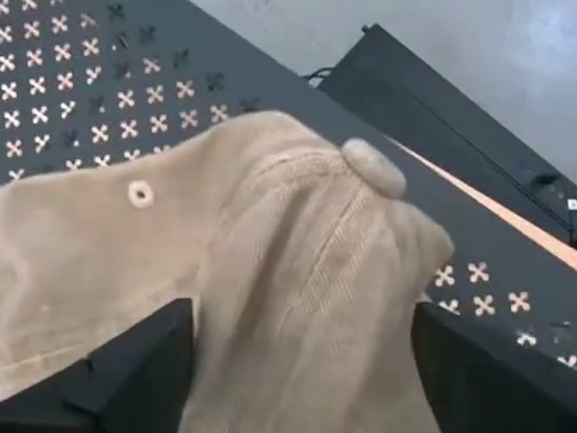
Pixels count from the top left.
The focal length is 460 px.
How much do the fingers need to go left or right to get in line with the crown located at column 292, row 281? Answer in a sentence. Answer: In the left-right direction, the crown located at column 292, row 281 is displaced from the claw by 0.4 centimetres to the left.
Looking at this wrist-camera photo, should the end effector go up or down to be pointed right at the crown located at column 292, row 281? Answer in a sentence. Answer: To line up on the crown located at column 292, row 281, the camera view shows the gripper should go up.
